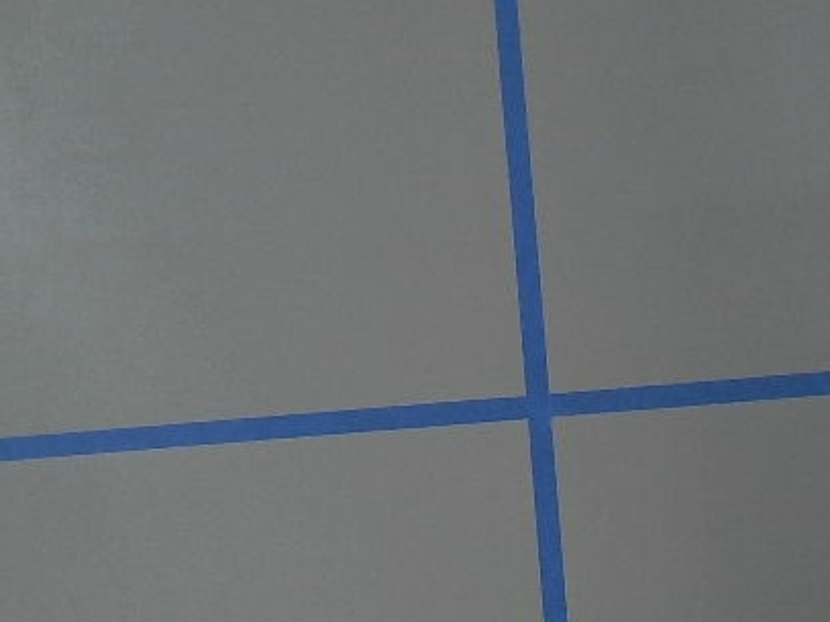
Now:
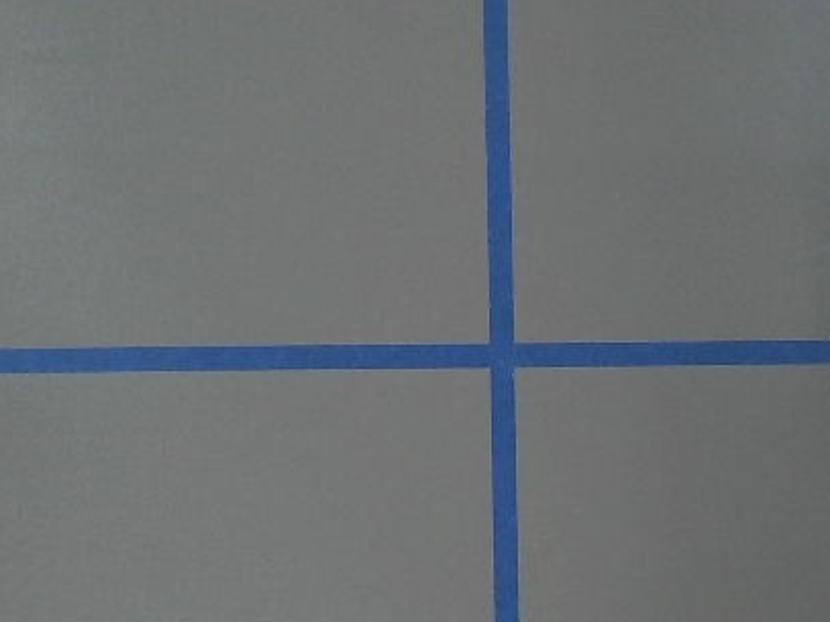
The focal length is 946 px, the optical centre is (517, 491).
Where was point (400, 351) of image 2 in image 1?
[441, 409]
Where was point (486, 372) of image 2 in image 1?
[524, 423]
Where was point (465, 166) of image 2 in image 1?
[492, 227]
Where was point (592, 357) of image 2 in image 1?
[626, 402]
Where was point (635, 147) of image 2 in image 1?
[655, 196]
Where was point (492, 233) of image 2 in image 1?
[522, 290]
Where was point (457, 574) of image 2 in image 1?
[508, 620]
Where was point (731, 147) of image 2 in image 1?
[749, 188]
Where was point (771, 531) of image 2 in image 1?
[815, 560]
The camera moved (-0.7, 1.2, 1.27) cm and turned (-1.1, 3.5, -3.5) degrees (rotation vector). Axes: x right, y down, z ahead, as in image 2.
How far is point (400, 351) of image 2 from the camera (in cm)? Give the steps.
In image 1: (441, 409)
Lens distortion: small
With the camera's turn undone = (441, 409) rotated by (1.1, -3.5, 3.5) degrees = (388, 384)
Shift in y = 384 - 351 = 33 px
Pixels from centre = 384 - 491 = -107 px
Depth = (focal length * move down - pixels from centre * move ahead) / shift = (946 * 1.2 - (-107) * 1.27) / 33 = (1135.2 - (-135.89)) / 33 = 1271.09 / 33 = 38.5 cm
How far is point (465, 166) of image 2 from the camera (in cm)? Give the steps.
In image 1: (492, 227)
Lens distortion: small
With the camera's turn undone = (492, 227) rotated by (1.1, -3.5, 3.5) degrees = (451, 204)
Shift in y = 204 - 166 = 38 px
Pixels from centre = 204 - 491 = -287 px
Depth = (focal length * move down - pixels from centre * move ahead) / shift = (946 * 1.2 - (-287) * 1.27) / 38 = (1135.2 - (-364.49)) / 38 = 1499.69 / 38 = 39.5 cm
